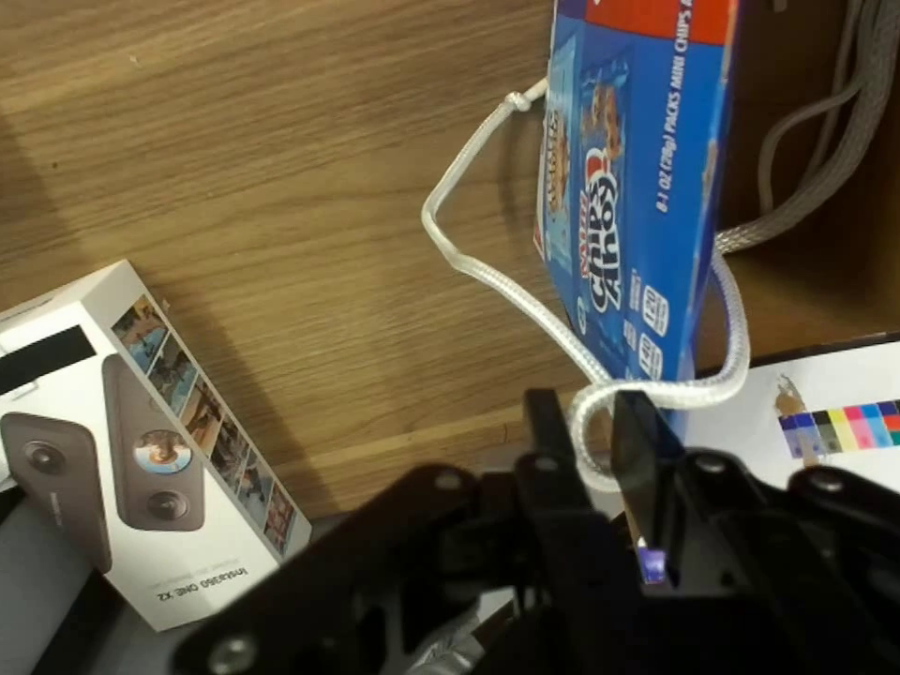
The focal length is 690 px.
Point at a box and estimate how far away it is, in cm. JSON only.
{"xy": [62, 397], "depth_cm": 38.1}
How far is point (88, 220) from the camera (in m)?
0.393
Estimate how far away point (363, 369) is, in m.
0.441
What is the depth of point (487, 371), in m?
0.441
